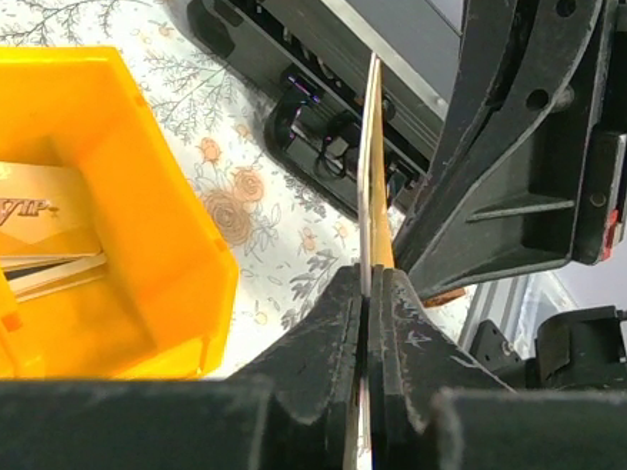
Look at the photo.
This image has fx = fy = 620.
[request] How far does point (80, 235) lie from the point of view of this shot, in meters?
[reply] Its depth is about 0.347 m.
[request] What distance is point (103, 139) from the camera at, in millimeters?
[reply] Looks like 346 mm.
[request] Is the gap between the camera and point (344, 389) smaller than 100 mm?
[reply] Yes
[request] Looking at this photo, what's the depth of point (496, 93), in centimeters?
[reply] 20.8 cm, roughly.
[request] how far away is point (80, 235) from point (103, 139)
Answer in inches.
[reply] Estimated: 2.1 in.
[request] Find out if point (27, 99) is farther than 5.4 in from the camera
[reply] Yes
